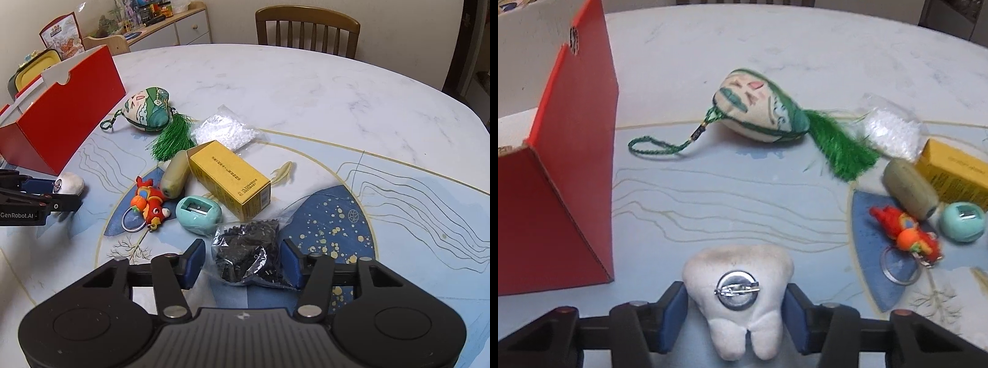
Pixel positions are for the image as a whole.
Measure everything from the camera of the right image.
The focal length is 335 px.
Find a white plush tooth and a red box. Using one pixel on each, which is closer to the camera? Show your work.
White plush tooth: pixel (740, 296), depth: about 14.1 cm
Red box: pixel (520, 215), depth: about 11.8 cm
Depths: 11.8 < 14.1
Closer: red box
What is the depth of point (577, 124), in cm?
15.3
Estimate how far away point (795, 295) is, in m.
0.133
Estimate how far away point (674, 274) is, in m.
0.188
